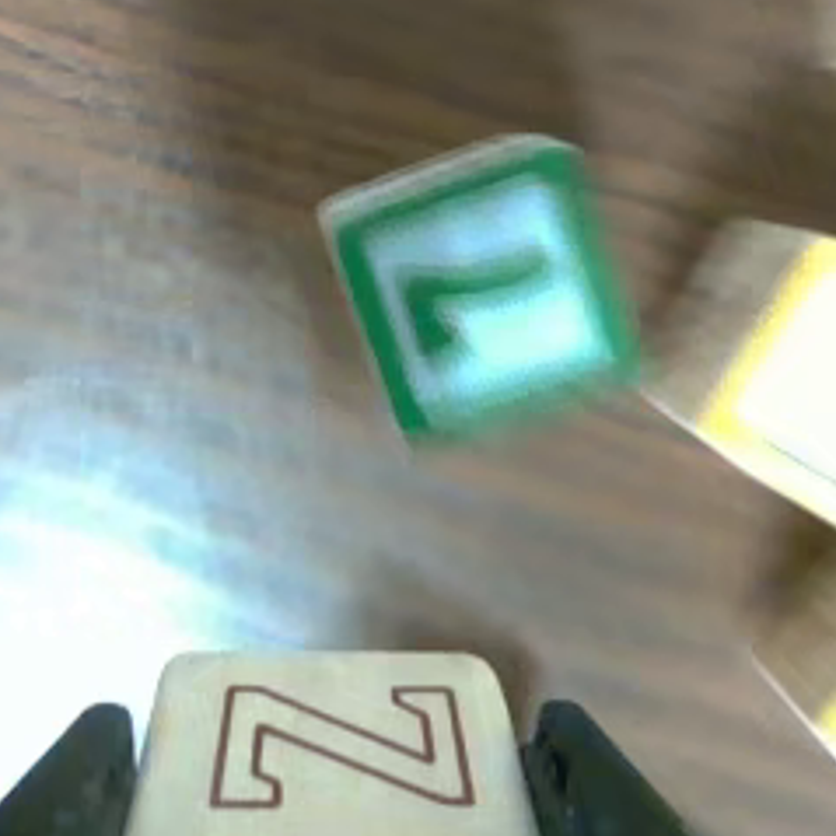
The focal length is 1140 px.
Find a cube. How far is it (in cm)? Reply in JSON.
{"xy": [463, 236], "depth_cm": 13.2}
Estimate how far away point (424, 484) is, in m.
0.17
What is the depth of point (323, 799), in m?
0.08
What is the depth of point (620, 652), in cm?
17.6
